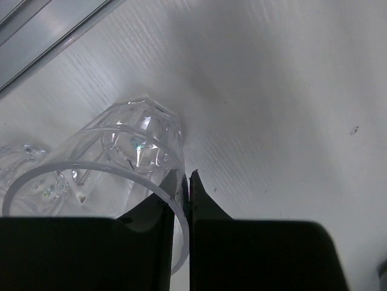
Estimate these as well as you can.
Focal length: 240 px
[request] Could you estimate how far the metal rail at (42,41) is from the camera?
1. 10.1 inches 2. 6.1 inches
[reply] 2.
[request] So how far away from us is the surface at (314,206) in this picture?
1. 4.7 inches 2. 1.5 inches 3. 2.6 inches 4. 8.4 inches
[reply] 4.
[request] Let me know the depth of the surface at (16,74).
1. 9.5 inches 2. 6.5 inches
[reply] 2.
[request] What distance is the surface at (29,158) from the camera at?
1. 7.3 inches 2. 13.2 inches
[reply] 1.
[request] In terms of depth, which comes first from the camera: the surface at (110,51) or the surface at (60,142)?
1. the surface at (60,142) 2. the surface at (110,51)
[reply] 2.
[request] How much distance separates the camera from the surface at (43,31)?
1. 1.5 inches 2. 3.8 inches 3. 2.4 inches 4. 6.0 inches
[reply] 4.
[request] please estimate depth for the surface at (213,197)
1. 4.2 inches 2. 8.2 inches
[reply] 2.
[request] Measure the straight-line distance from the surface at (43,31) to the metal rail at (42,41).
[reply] 0.3 inches
